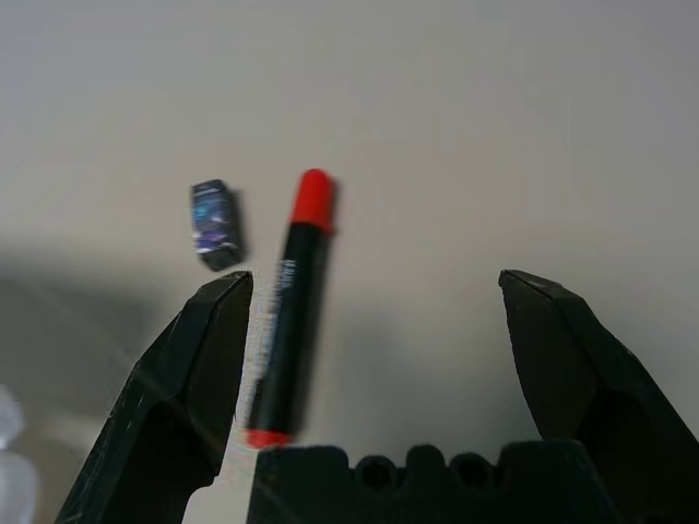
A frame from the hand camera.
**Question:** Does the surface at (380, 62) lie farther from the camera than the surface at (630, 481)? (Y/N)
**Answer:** Y.

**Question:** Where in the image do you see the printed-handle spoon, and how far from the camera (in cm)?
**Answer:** There isn't a printed-handle spoon in this view.

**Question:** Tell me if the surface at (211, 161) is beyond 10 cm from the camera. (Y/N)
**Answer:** Y.

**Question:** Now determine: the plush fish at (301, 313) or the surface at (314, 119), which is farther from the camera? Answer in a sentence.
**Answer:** I can't see the plush fish here.

